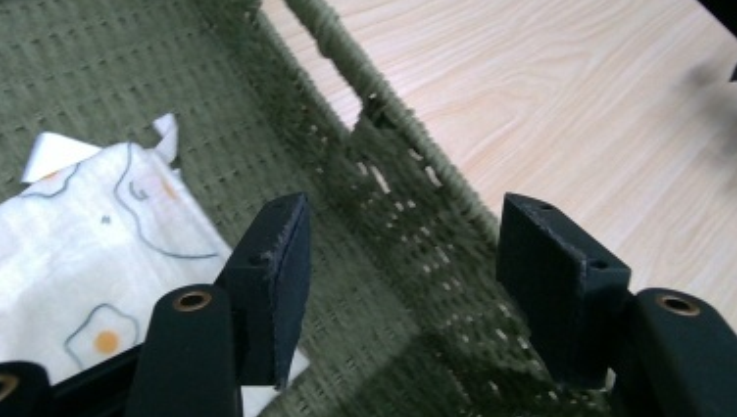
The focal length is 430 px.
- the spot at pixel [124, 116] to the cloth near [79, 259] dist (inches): 3.5
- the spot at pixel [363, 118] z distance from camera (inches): 6.9
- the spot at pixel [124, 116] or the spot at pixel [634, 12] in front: spot at pixel [124, 116]
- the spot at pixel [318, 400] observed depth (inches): 8.6
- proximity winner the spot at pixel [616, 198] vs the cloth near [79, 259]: cloth near [79, 259]
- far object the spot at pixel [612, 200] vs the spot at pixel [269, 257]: spot at pixel [612, 200]
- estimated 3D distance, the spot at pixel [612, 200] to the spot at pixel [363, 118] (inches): 9.8
